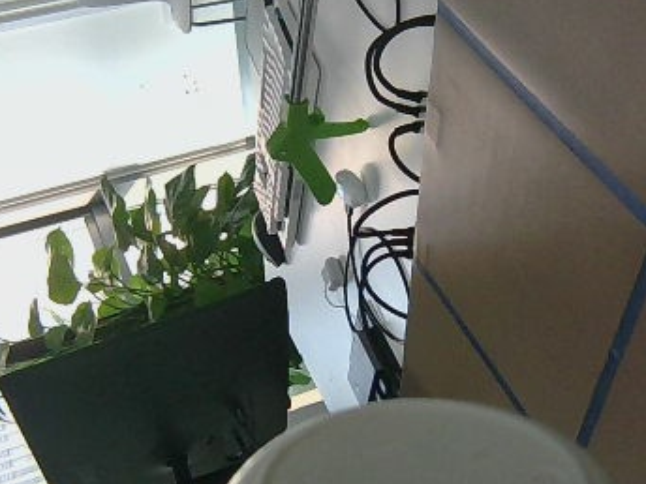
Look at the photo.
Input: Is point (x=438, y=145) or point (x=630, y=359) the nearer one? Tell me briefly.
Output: Comparing how far point (x=438, y=145) and point (x=630, y=359) are from the camera, the nearer is point (x=630, y=359).
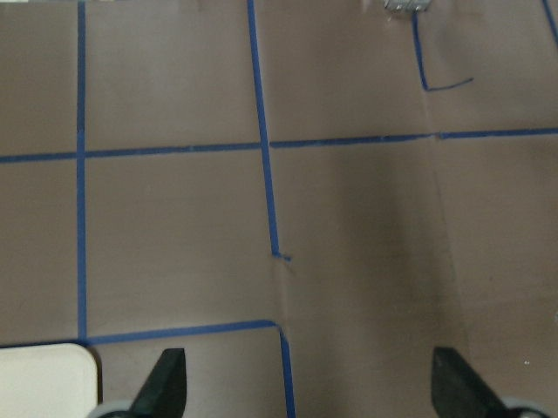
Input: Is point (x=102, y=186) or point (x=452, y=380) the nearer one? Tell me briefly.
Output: Comparing how far point (x=102, y=186) and point (x=452, y=380) are from the camera, the nearer is point (x=452, y=380).
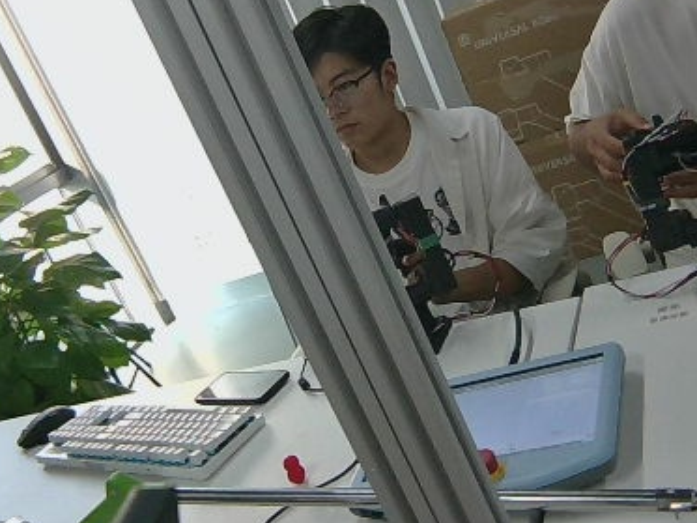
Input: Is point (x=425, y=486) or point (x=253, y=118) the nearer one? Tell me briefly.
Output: Comparing how far point (x=425, y=486) and point (x=253, y=118) are from the camera, the nearer is point (x=253, y=118).
